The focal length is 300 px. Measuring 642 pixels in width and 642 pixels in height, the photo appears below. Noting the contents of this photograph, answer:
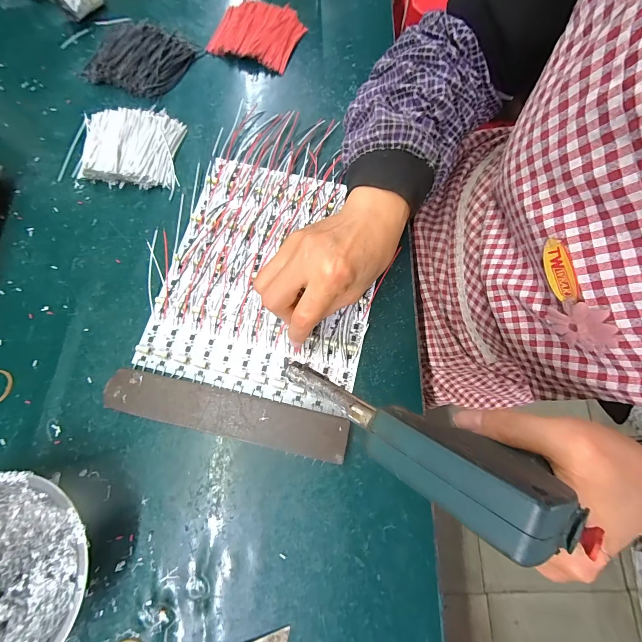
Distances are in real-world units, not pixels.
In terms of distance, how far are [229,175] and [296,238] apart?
0.524 ft

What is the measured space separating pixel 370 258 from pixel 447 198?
19.9cm

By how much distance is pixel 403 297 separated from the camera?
29.2 centimetres

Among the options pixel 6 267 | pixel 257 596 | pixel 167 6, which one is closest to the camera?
pixel 257 596

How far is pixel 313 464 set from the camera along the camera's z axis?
0.250 m

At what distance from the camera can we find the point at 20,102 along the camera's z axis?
0.361 m

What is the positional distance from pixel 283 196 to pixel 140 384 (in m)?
0.221

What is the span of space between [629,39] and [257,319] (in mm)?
283

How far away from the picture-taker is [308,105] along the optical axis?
14.07 inches

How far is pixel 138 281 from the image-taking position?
296mm

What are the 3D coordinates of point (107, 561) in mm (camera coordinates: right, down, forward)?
(-163, 184, 230)

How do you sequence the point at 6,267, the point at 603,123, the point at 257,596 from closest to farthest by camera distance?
the point at 603,123, the point at 257,596, the point at 6,267

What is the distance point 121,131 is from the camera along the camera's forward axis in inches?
12.72

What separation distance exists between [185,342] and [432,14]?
14.49 inches

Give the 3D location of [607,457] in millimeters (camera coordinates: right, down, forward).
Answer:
(144, 69, 151)

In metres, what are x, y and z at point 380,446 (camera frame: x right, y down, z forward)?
(0.031, 0.065, 0.157)

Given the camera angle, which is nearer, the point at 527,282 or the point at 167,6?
the point at 527,282

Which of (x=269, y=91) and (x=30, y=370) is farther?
(x=269, y=91)

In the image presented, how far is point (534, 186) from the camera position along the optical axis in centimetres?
20.3

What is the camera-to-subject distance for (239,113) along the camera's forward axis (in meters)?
0.350

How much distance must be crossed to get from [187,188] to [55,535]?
0.328 m

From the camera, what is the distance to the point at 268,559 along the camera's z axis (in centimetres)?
23.2

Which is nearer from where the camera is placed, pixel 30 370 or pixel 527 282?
pixel 527 282
